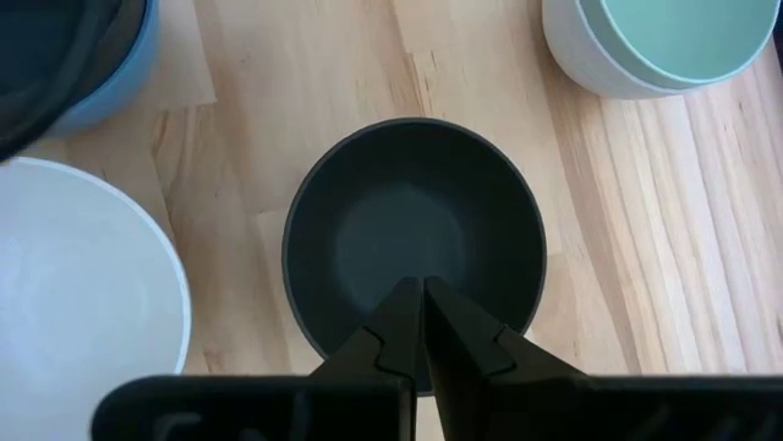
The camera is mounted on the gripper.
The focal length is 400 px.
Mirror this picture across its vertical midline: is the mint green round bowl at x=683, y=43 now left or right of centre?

left

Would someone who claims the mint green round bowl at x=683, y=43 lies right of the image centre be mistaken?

no

